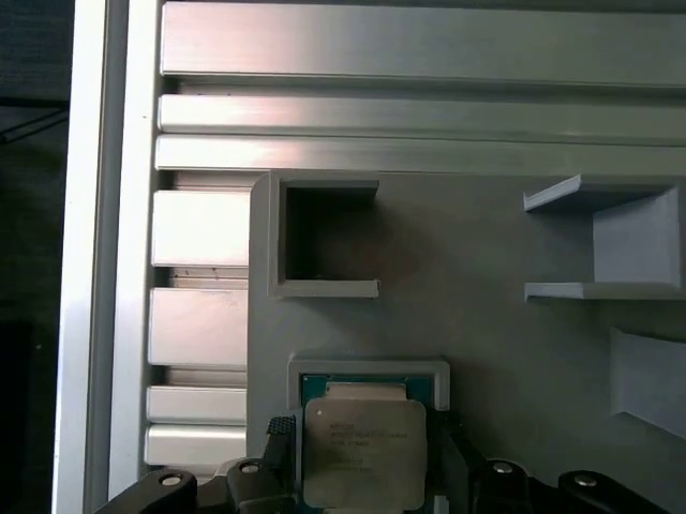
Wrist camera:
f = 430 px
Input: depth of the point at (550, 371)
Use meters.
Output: roughly 0.164 m
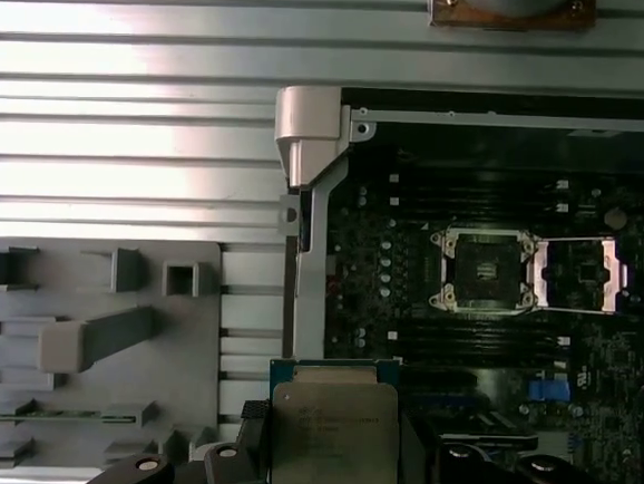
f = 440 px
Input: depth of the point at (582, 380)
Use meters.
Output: roughly 0.396 m
